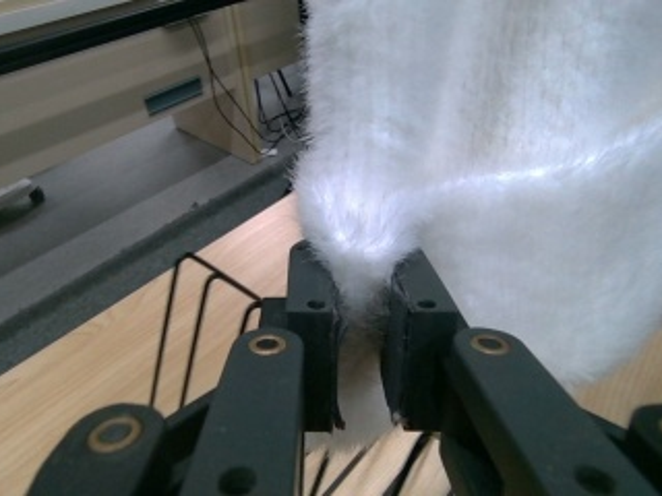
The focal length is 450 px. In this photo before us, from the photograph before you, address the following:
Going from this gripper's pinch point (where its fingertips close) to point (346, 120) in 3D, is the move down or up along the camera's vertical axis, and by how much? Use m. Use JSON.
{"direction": "up", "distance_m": 0.034}

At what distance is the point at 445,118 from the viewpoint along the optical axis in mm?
103

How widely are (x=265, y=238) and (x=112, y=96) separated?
1.027 metres

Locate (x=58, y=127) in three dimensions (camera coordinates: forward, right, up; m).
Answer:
(1.188, -0.748, 0.333)

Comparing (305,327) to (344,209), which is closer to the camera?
(305,327)

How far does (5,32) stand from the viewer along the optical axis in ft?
3.191

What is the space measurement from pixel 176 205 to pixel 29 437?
51.61 inches

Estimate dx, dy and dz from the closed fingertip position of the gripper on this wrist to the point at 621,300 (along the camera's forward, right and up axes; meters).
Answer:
(0.055, 0.102, -0.012)

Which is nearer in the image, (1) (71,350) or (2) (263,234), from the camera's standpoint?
(1) (71,350)

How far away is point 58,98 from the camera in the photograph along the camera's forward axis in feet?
3.801

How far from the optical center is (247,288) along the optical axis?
1.521 feet

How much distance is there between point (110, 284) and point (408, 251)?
1.387 meters

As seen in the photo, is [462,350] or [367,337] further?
[367,337]

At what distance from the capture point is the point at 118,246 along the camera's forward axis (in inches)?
55.82

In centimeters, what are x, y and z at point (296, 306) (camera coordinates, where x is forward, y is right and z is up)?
(8.0, -0.6, -1.0)

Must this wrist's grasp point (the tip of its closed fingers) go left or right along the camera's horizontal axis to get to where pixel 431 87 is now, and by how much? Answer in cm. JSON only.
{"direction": "right", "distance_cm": 1.8}

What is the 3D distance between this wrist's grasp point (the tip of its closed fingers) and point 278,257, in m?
0.390

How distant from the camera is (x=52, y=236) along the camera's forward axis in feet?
4.821

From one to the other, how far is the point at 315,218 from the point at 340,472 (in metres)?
0.282

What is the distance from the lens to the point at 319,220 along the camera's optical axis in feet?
0.323

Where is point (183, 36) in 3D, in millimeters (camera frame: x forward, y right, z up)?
(1362, -459, 658)

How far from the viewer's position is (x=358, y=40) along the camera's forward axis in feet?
0.301

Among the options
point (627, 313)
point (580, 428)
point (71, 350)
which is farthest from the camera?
point (71, 350)

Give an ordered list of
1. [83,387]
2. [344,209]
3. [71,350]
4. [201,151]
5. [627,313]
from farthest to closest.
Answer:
[201,151] → [71,350] → [83,387] → [627,313] → [344,209]

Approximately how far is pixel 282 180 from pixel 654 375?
1.444 metres

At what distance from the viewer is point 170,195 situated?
5.341ft

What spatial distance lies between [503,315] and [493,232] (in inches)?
1.55
